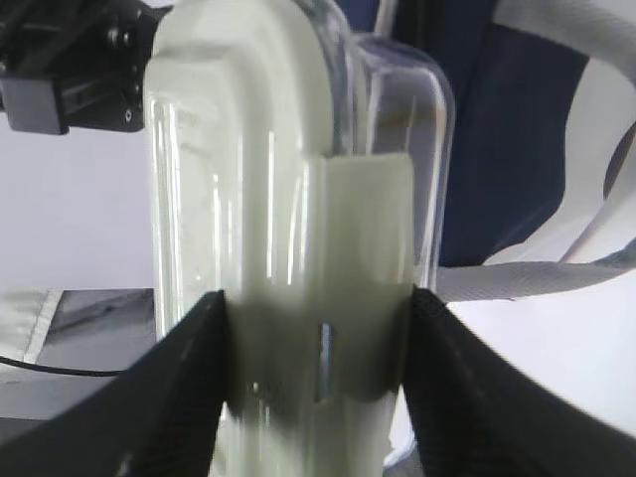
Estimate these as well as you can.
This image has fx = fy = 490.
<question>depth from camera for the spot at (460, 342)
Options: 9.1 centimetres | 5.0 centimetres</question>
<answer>9.1 centimetres</answer>
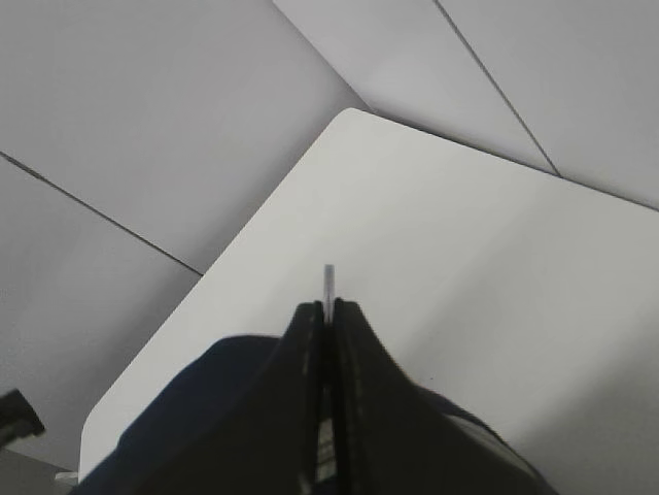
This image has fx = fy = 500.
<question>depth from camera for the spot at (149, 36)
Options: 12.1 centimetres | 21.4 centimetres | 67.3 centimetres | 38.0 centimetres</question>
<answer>67.3 centimetres</answer>
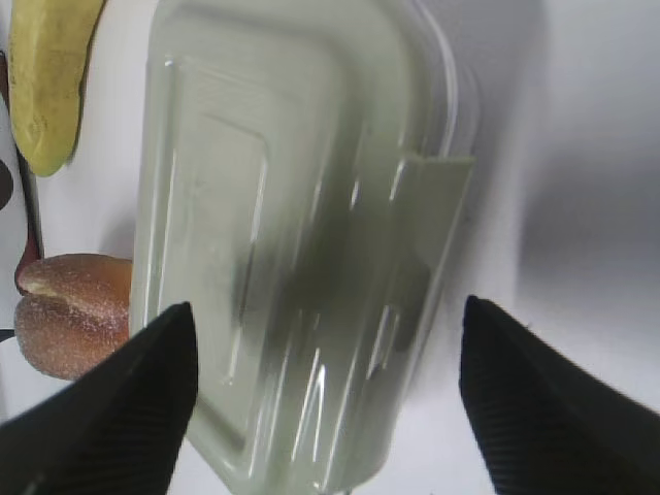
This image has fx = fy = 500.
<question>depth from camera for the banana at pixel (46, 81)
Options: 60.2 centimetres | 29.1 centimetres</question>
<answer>29.1 centimetres</answer>
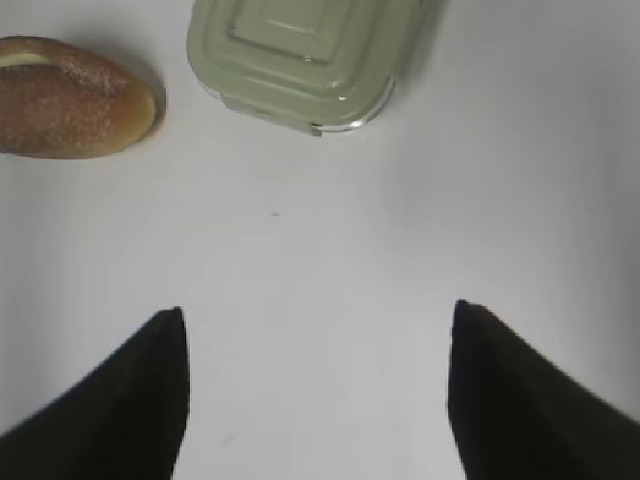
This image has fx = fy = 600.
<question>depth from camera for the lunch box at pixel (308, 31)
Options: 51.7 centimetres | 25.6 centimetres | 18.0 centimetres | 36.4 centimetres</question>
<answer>25.6 centimetres</answer>
